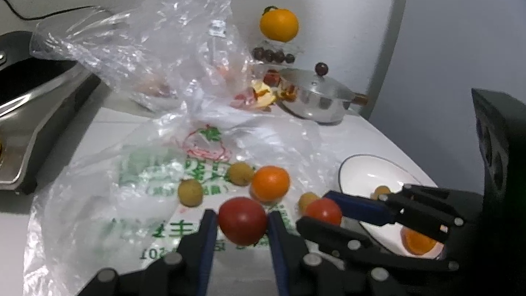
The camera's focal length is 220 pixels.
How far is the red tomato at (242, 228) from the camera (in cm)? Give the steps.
Actual size ≈ 2.7 cm
Endpoints: (242, 196), (242, 246)
Size in the image = 246 − 196 = 50 px
Depth = focal length × actual size ÷ size in the image = 220 × 2.7 ÷ 50 = 11.9 cm
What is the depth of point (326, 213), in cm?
14.1
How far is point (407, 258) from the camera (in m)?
0.080
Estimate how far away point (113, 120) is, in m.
0.313
